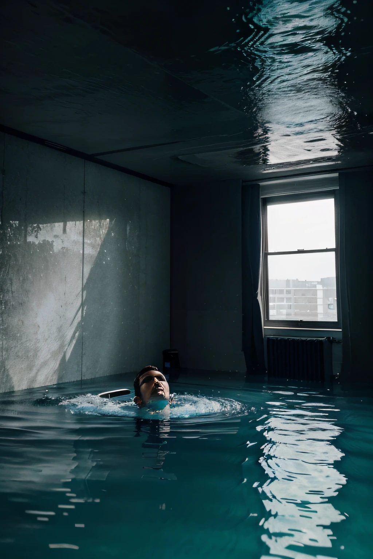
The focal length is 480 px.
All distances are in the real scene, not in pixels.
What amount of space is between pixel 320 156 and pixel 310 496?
4.86 meters

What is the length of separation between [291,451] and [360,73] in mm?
3027

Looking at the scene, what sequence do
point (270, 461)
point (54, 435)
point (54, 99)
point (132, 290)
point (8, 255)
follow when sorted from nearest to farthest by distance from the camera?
point (270, 461) → point (54, 435) → point (54, 99) → point (8, 255) → point (132, 290)

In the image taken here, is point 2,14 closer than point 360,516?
No

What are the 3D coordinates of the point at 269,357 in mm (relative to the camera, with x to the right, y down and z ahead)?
(1211, 1147, 6988)

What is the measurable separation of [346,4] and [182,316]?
218 inches

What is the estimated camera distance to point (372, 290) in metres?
6.47

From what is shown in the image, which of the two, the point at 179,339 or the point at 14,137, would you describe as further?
the point at 179,339

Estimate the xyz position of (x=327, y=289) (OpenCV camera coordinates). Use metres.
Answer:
(2.06, 0.14, 7.01)

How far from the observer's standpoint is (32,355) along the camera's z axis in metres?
5.58

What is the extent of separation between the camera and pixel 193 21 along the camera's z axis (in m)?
3.15

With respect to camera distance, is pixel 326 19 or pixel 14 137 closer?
pixel 326 19

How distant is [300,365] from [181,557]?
203 inches

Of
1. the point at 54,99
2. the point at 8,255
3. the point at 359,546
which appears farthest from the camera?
the point at 8,255

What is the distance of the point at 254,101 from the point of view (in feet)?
14.7

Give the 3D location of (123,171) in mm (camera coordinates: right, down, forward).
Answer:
(-925, -1581, 7000)

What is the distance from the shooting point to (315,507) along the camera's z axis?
7.34 ft

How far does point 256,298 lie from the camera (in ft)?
23.7

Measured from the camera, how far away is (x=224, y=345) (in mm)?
7496

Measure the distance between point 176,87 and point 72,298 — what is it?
308cm

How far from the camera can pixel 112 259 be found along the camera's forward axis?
6.85m

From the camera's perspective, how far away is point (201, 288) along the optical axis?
7.75m

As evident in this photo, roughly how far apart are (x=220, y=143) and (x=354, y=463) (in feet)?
13.0
